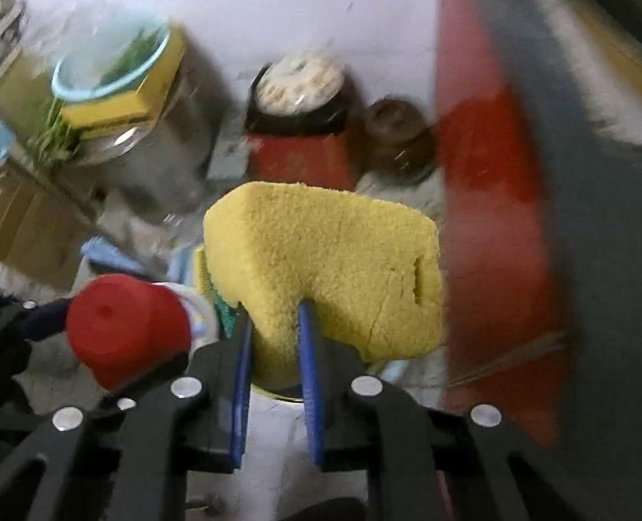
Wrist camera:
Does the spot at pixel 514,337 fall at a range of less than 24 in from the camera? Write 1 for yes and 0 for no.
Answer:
1
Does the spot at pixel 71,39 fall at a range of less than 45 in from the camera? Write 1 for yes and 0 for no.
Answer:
1
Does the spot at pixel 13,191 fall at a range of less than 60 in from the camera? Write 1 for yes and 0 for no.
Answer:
1
